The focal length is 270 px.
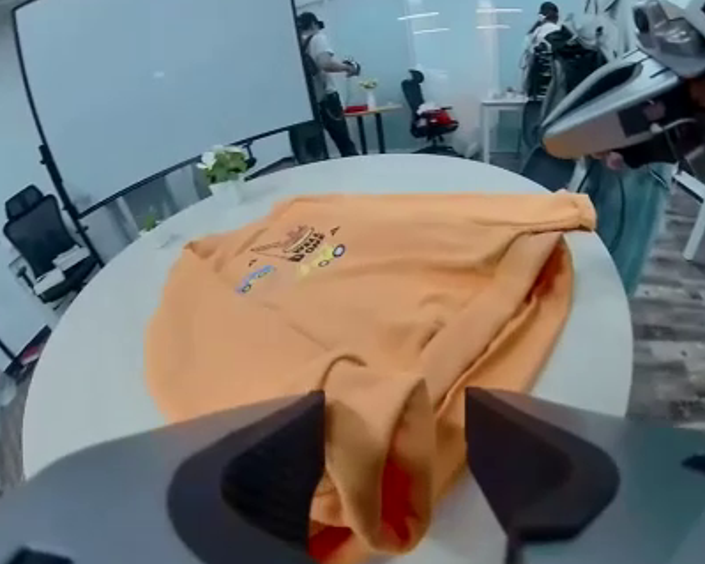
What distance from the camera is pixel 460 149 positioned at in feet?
10.487

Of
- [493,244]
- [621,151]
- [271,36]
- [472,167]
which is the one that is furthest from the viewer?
[271,36]

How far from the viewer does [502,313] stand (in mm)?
201

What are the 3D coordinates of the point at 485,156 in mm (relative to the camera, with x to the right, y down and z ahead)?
(1315, -1267, 2298)

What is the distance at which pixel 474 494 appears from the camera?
12.5 cm

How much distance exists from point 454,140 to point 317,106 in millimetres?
2668

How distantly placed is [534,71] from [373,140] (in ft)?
7.339

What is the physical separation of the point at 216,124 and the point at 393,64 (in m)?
3.063

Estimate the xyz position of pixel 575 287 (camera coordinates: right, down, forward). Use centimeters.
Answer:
(21.9, 0.9, 21.1)

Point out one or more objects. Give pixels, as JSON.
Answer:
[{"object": "hem", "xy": [377, 462]}, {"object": "whiteboard", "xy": [163, 73]}]

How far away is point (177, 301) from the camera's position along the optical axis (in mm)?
313

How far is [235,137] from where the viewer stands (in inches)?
42.94

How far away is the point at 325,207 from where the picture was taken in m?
0.423

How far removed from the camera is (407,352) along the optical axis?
0.668 ft

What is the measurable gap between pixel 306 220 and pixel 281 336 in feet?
0.771

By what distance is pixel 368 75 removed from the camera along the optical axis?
3.064 m

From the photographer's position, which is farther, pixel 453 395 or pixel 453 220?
pixel 453 220

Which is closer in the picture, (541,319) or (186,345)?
(541,319)
